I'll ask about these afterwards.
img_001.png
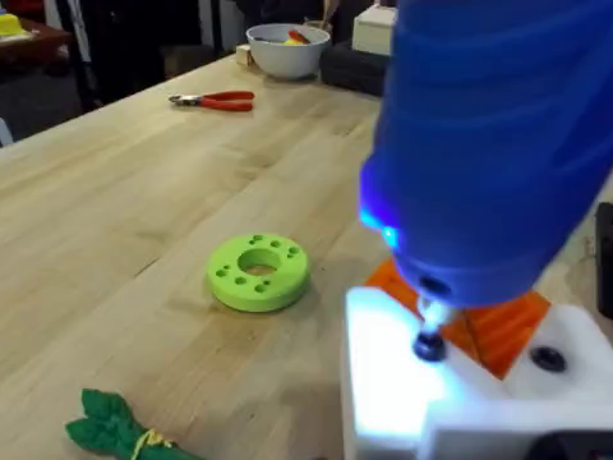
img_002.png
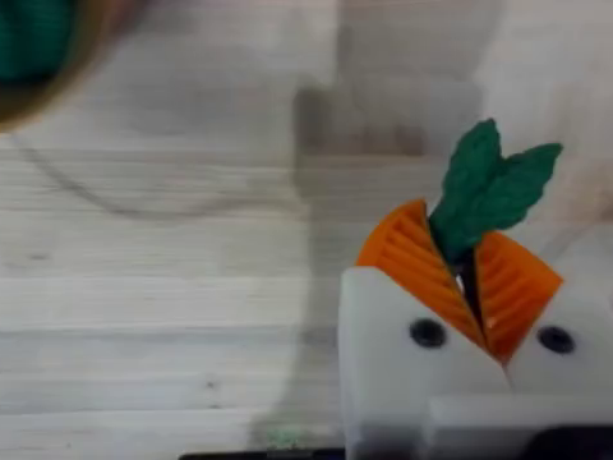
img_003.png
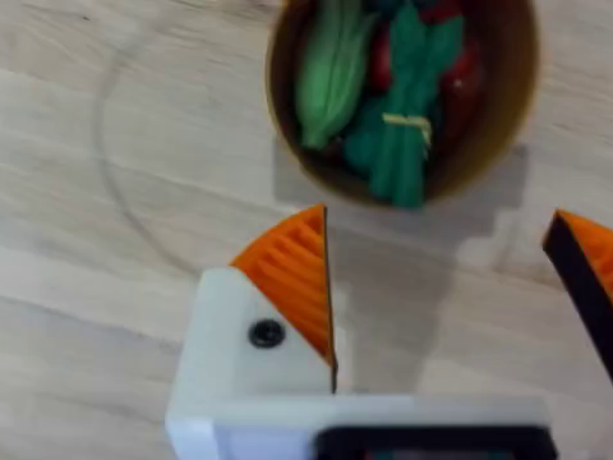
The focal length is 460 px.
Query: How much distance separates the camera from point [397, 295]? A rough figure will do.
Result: 37cm
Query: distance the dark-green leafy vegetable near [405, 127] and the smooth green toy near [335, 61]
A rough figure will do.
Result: 6cm
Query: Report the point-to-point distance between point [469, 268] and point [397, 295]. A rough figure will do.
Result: 6cm
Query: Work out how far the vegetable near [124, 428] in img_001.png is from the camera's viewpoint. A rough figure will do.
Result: 29cm
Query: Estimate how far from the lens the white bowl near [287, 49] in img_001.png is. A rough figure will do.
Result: 80cm
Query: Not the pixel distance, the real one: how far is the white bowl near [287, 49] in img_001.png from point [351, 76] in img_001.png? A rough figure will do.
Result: 12cm
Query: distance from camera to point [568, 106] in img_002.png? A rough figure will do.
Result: 28cm
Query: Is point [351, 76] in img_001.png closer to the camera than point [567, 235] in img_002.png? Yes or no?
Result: no
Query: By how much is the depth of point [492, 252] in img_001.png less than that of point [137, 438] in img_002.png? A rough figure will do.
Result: 29cm
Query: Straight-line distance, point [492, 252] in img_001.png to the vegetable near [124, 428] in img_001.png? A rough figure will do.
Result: 27cm
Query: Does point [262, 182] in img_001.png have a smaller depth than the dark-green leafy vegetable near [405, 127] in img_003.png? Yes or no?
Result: no
